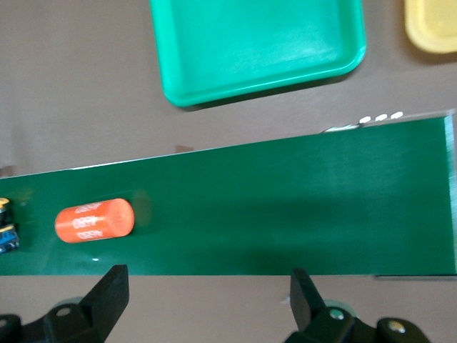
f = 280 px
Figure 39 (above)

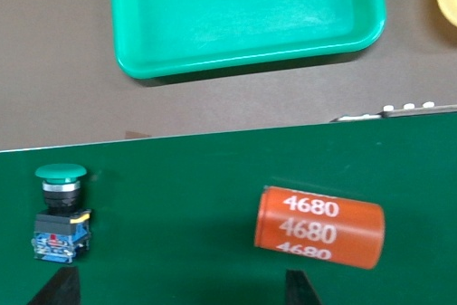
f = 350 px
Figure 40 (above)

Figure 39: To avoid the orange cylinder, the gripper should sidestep right.
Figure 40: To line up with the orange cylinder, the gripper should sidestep right.
